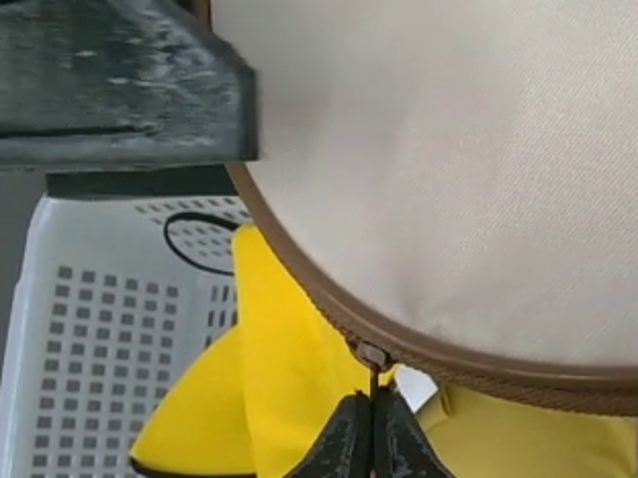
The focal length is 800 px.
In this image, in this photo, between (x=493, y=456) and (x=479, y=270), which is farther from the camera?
(x=493, y=456)

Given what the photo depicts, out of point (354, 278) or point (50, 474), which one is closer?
point (354, 278)

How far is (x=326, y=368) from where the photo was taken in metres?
0.395

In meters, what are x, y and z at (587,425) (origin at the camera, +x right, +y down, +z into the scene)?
(0.118, 0.082, 0.337)

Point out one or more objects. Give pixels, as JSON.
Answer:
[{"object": "small metal slider", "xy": [369, 356]}]

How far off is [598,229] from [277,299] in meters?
0.324

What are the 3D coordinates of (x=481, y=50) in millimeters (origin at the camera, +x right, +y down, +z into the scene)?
(26, -30, 129)

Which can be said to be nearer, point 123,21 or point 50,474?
point 123,21

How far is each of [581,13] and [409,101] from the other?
3.0 centimetres

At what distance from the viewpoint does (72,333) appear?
0.459 metres

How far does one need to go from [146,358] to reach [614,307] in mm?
408

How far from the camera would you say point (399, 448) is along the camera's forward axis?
109 mm

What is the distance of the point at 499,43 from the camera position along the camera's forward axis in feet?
0.417

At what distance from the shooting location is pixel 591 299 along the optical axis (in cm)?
11.0

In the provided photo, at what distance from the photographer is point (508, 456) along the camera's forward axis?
0.342 m

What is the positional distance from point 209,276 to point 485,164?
392 mm

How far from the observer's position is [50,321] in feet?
1.481

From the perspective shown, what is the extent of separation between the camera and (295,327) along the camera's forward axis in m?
0.418
